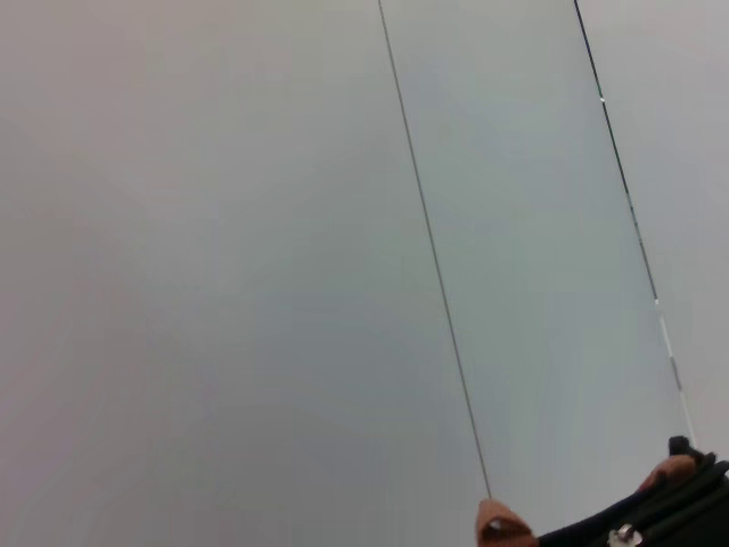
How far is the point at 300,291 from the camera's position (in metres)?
0.504

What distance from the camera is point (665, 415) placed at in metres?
0.795

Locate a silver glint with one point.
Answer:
[623, 533]

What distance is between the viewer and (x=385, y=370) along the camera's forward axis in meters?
0.541

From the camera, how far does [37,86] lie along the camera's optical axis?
0.413 m

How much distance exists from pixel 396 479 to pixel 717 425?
0.506 metres

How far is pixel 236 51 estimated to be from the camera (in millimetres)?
512

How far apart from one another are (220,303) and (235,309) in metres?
0.011

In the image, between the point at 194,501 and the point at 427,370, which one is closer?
the point at 194,501

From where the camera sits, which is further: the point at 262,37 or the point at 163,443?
the point at 262,37

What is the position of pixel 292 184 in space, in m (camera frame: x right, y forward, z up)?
(-0.049, 0.520, 0.069)

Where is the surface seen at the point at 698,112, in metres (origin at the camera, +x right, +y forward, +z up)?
(0.386, 0.791, 0.186)

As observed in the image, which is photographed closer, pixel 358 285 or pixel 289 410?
pixel 289 410

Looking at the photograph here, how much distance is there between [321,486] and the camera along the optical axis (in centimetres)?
48.0

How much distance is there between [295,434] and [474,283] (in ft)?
0.786

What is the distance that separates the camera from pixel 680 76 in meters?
0.796

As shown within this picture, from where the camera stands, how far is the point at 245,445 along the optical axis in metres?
0.449

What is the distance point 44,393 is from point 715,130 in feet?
2.412

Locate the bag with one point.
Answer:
[672,500]
